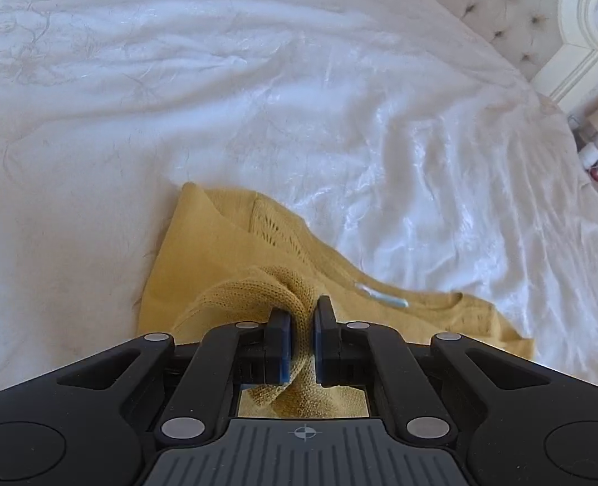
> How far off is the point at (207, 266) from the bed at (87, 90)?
19.8 centimeters
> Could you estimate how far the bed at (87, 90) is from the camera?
32.0 centimeters
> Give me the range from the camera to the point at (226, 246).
31.2 centimeters
